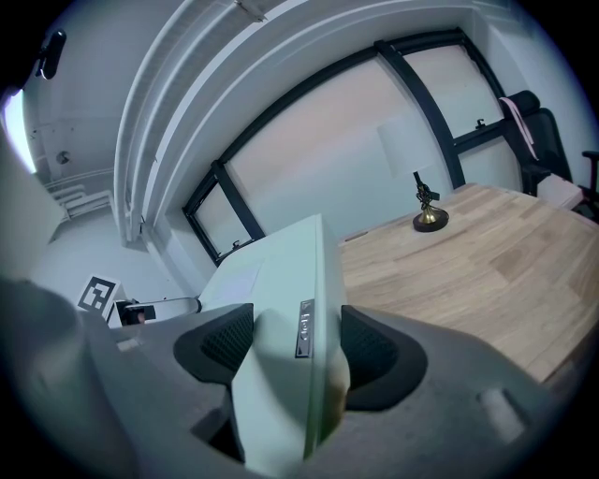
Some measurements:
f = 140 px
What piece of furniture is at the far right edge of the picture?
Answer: A black office chair
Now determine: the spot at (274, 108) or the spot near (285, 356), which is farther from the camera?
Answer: the spot at (274, 108)
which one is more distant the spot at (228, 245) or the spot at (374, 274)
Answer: the spot at (228, 245)
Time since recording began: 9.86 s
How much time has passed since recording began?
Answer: 9.86 seconds have passed since recording began.
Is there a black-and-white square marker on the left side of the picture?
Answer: Yes, there is.
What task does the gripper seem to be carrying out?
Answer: It seems to be holding and moving a pale green, box-like object.
